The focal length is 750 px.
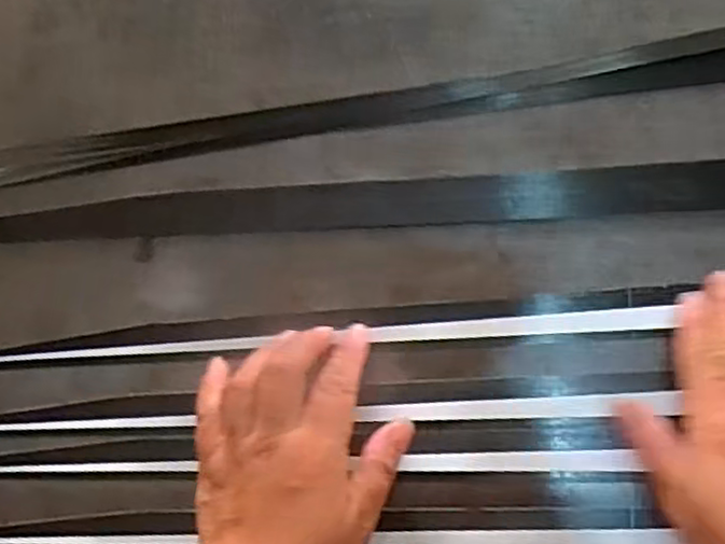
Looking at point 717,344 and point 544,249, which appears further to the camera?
point 544,249

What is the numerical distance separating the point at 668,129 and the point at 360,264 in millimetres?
195

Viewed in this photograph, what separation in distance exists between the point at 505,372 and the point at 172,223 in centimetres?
20.6

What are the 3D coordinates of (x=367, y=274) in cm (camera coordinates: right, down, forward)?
(0.4, 0.1, 42.9)

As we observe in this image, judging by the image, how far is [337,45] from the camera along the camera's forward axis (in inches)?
17.89

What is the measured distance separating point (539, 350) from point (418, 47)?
193mm

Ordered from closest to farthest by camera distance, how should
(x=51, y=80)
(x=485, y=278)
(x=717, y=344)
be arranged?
(x=717, y=344)
(x=485, y=278)
(x=51, y=80)

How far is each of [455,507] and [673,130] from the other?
24.5cm

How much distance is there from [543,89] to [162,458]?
0.31 meters

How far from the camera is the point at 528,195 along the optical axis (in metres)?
0.43

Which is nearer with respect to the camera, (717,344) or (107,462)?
(717,344)

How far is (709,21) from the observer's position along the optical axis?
426 mm

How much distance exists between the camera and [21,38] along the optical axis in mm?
477

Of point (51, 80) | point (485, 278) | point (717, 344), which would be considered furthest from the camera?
point (51, 80)

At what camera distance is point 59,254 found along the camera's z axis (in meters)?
0.45

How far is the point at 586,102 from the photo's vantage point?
42.8cm

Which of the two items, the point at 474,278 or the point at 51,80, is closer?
the point at 474,278

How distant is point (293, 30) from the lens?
46.0 cm

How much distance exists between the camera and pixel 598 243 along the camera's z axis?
0.42 m

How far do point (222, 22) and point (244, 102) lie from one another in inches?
2.08

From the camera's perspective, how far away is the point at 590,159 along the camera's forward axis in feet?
1.39

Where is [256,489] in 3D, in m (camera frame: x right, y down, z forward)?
(-0.050, 0.104, 0.369)

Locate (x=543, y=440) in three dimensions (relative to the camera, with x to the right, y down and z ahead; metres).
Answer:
(0.097, 0.090, 0.394)
